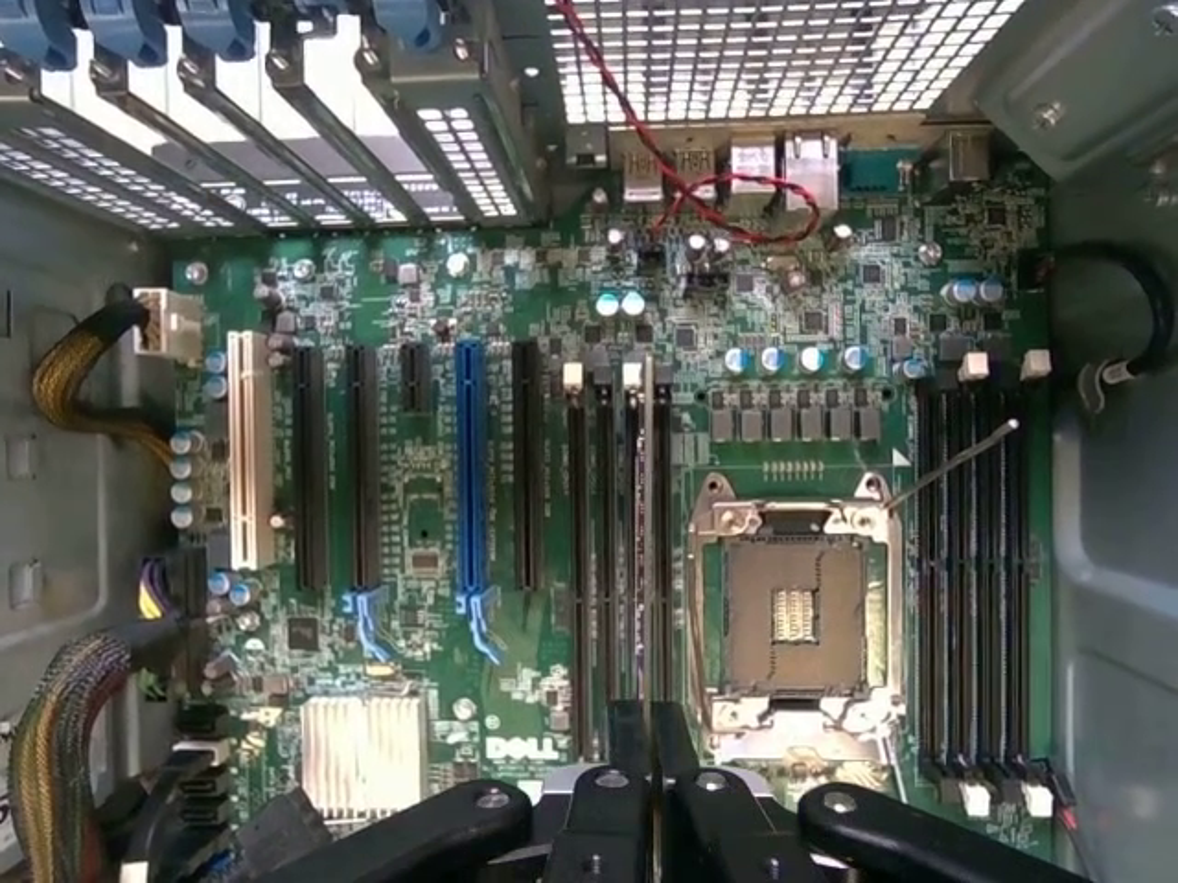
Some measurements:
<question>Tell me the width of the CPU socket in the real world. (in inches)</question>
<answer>Approximately 3.1 in</answer>
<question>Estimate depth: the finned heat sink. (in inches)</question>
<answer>Approximately 10.4 in</answer>
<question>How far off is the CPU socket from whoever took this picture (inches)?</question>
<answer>Approximately 10.3 in</answer>
